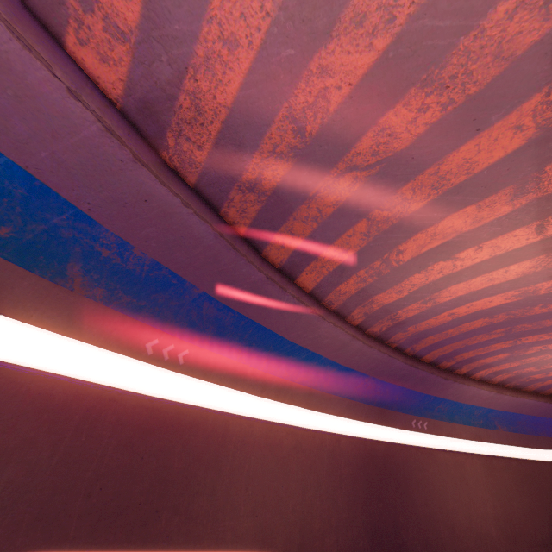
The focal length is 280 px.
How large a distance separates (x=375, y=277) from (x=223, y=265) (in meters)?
5.19

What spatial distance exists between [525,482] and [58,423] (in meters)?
27.3

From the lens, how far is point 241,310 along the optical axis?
346 inches

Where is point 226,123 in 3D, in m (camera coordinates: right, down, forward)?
(-0.95, -2.92, 5.29)

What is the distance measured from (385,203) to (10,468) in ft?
30.7

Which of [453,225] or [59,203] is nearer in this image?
[59,203]

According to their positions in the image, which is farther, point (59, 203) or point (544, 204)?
point (544, 204)

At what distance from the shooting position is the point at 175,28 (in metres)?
4.16

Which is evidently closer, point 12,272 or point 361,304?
point 12,272

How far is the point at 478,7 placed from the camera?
377 centimetres

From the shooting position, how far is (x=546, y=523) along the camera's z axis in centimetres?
1770

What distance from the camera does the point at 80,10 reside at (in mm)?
3908

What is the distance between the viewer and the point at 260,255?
8.06 meters

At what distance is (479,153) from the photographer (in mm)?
5500

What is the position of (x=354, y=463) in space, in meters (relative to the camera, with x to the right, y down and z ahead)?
(3.82, 9.08, 13.36)

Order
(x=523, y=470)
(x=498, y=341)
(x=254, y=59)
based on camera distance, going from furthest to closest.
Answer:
(x=523, y=470) → (x=498, y=341) → (x=254, y=59)

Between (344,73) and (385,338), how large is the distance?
36.7ft

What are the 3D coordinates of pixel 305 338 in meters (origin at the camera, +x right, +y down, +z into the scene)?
(1.16, 2.43, 10.74)

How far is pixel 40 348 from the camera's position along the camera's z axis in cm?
599

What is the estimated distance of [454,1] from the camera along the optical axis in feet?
12.3

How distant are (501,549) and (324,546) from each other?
1341 cm

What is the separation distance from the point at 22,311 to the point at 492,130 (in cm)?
953

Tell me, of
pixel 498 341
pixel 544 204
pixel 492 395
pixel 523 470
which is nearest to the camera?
pixel 544 204
